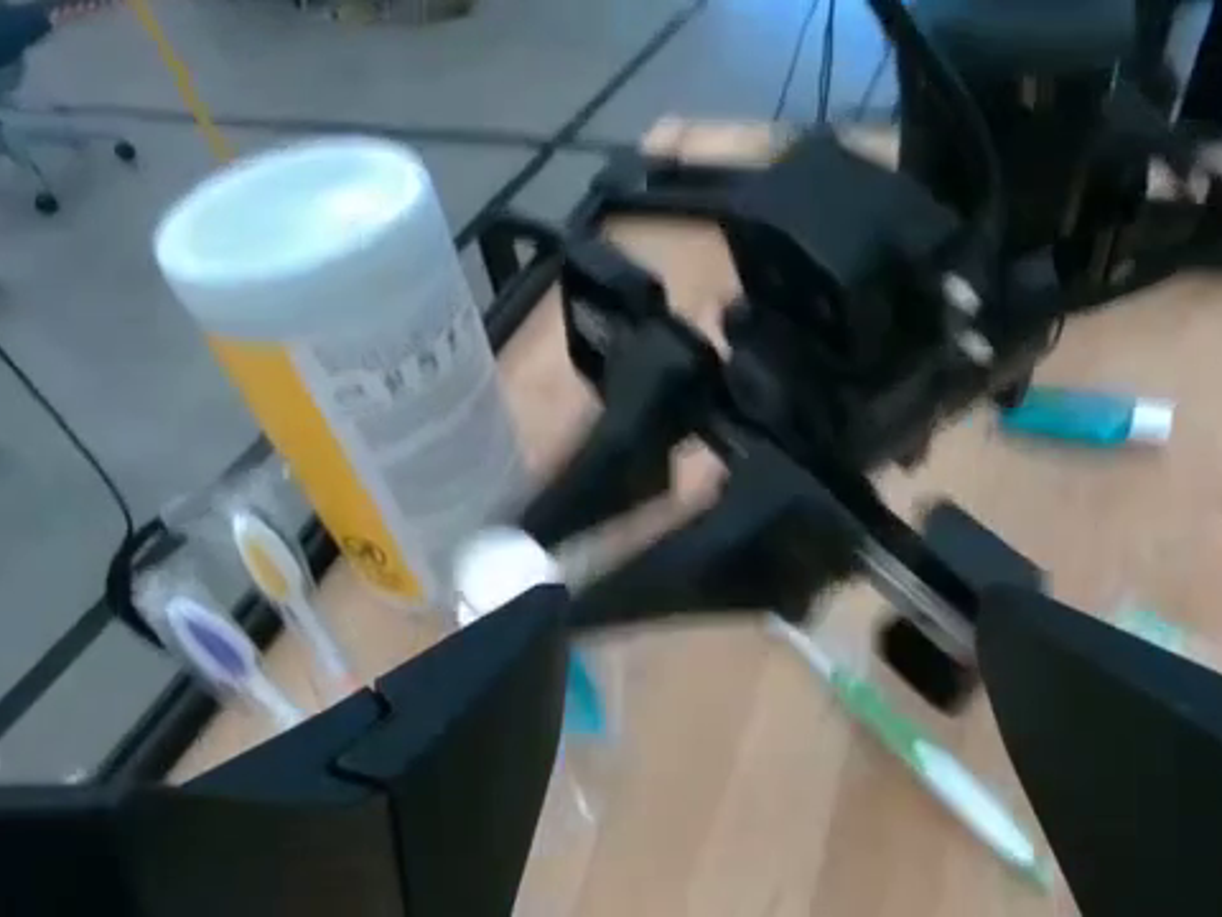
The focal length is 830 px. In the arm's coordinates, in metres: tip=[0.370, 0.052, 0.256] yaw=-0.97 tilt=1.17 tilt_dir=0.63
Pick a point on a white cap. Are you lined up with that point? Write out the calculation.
White cap: at (306, 240)
Spot straight below the gripper: below the picture
Error right in the picture: about -0.152 m
Error up in the picture: about 0.204 m
Picture right, in the arm's axes = (cos(yaw), sin(yaw)) = (cos(-0.97), sin(-0.97)) = (0.565, -0.825)
Picture up, in the arm's axes = (-sin(yaw), cos(yaw)) = (0.825, 0.565)
Move = error right * picture right + error up * picture up = -0.152 * (0.565, -0.825) + 0.204 * (0.825, 0.565) = (0.082, 0.241) m
New position = tip + move = (0.370, 0.052) + (0.082, 0.241) = (0.452, 0.293) m
Length of the move = sqrt(0.082^2 + 0.241^2) = 0.255 m
Lined up (within 0.02 m)? 0.255 >= 0.02, so no
